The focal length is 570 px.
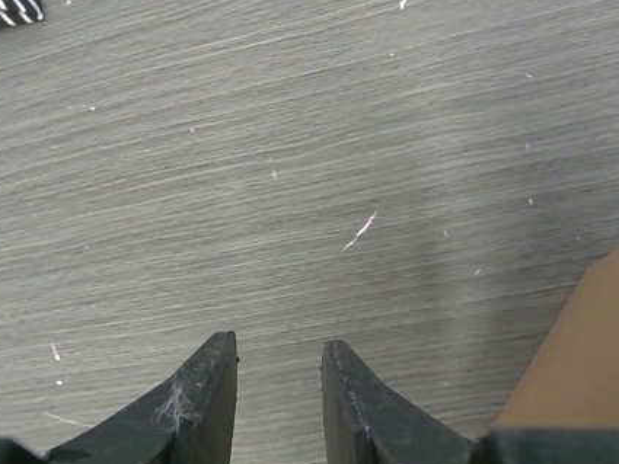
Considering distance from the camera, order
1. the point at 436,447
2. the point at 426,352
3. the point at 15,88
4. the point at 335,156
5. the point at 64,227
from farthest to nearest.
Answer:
the point at 15,88 > the point at 64,227 > the point at 335,156 > the point at 426,352 > the point at 436,447

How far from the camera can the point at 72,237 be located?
0.326m

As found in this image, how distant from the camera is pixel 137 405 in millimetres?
94

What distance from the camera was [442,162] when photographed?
11.58 inches

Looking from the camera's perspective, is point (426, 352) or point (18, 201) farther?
point (18, 201)

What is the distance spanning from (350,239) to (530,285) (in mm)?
90

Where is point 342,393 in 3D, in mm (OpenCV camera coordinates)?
(6, 29, 102)

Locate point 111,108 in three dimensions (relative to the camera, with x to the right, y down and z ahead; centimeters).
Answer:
(-11.6, -7.2, 33.5)

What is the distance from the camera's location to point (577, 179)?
0.920ft

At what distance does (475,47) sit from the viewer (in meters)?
0.301

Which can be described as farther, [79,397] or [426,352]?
[79,397]

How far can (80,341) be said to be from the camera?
1.032 feet

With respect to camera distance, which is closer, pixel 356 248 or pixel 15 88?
pixel 356 248

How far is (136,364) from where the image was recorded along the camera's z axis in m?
0.306

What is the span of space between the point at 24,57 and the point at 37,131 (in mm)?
50

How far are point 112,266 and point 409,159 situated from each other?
17.3cm

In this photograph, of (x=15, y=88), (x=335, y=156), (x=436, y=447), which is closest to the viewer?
(x=436, y=447)

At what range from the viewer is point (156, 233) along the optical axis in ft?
1.039

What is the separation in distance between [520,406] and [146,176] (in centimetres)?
22.6

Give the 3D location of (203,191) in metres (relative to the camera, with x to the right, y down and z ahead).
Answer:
(-0.059, -0.022, 0.316)

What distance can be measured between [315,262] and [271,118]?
8.3 cm

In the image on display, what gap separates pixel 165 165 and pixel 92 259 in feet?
0.225

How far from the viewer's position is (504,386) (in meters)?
0.270
